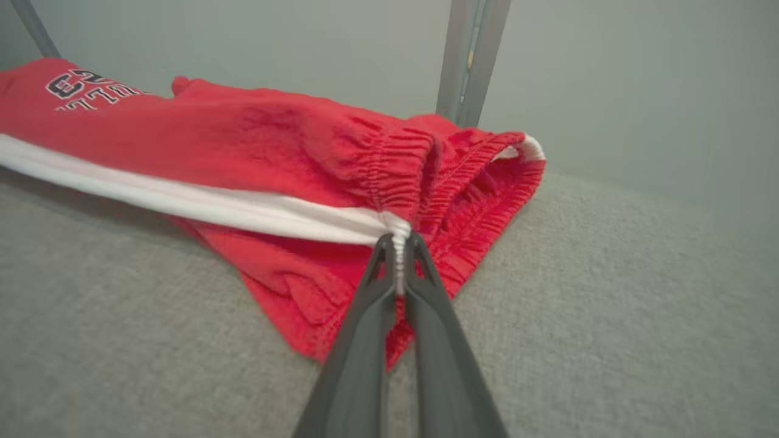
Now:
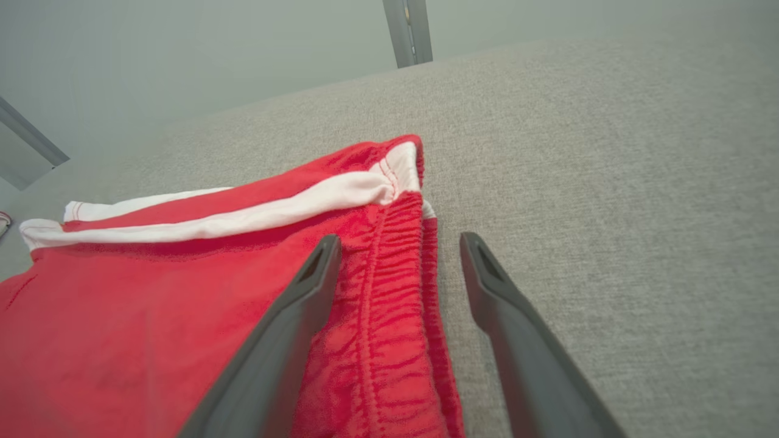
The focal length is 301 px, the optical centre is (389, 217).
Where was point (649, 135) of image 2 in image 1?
out of view
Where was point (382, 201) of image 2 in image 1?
moved
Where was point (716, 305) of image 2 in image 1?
out of view
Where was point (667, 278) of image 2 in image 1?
out of view
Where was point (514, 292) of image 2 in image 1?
on the gripper
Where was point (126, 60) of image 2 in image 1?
out of view
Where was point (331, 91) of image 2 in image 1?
hidden
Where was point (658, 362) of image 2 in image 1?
out of view
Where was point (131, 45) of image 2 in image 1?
out of view
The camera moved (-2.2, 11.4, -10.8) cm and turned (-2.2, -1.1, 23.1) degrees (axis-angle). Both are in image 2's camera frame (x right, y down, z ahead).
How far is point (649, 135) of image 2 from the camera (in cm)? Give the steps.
In image 1: out of view, so can't triangulate
Depth by eye ≈ 16.6 cm
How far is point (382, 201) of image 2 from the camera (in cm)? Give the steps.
In image 1: it moved, so can't triangulate
Depth by eye ≈ 12.1 cm
